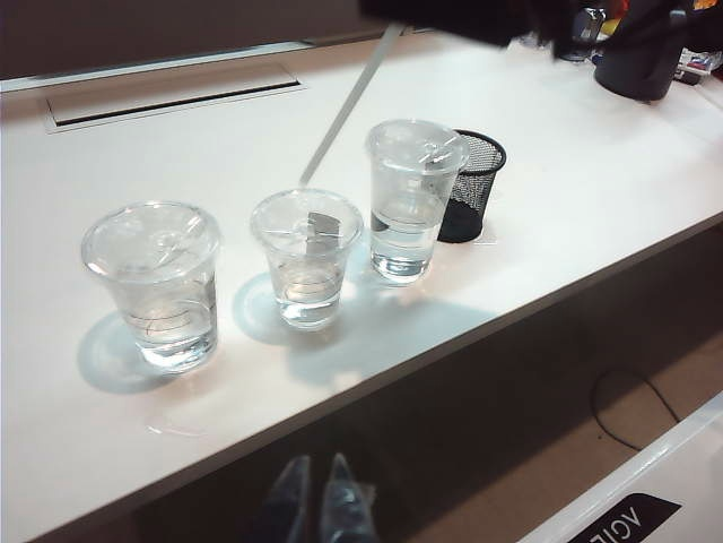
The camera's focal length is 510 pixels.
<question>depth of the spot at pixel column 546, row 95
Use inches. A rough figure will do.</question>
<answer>approximately 37 inches</answer>
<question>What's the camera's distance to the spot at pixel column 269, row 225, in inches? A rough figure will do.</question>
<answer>approximately 17 inches</answer>
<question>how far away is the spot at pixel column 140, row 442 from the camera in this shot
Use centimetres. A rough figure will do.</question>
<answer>approximately 40 centimetres</answer>
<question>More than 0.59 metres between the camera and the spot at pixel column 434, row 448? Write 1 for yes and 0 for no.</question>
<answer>1</answer>
